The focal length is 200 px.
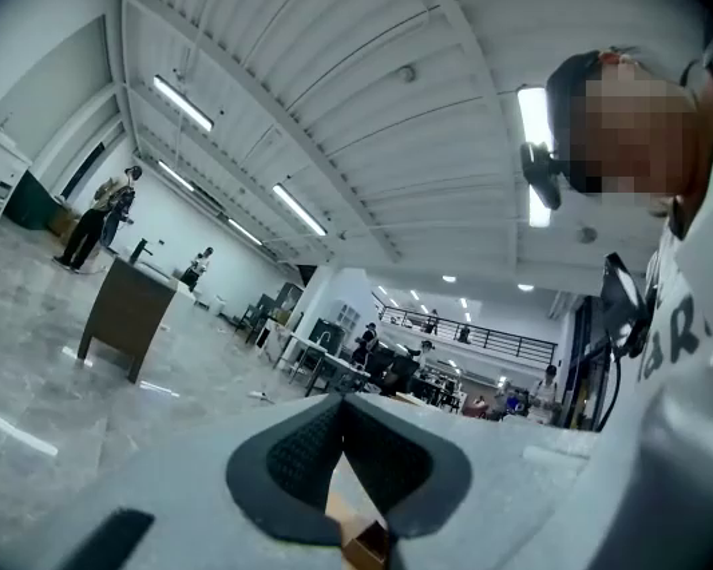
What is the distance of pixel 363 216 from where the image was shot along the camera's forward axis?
116.46 inches

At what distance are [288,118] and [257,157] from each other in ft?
4.050

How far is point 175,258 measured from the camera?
3.855 m

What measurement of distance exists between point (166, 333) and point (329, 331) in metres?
2.921

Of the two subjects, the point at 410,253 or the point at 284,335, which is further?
the point at 284,335

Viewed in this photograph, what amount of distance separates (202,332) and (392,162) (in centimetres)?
407.4

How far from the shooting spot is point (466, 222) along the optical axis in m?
2.256

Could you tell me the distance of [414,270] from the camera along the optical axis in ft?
11.970

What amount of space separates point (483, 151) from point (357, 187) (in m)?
1.619

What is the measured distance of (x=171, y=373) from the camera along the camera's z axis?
1322 millimetres

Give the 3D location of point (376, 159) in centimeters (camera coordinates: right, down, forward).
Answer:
(24.3, -143.7, 212.4)

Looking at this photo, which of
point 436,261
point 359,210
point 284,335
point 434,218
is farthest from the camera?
point 284,335

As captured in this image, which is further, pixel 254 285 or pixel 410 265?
pixel 254 285

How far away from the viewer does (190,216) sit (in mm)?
4034

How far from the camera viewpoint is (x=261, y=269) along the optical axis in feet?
17.133

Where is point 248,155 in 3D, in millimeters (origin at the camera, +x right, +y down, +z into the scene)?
(-1777, -2194, 2804)

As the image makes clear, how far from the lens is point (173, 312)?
84.61 inches

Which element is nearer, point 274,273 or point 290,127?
point 290,127

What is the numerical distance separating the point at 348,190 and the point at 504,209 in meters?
1.957

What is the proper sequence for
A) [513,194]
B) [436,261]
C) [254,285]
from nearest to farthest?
[513,194] < [436,261] < [254,285]

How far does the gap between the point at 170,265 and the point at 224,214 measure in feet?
6.082

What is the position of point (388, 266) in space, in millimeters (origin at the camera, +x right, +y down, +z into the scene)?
(632, -358, 3949)

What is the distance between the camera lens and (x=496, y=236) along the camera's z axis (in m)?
2.265
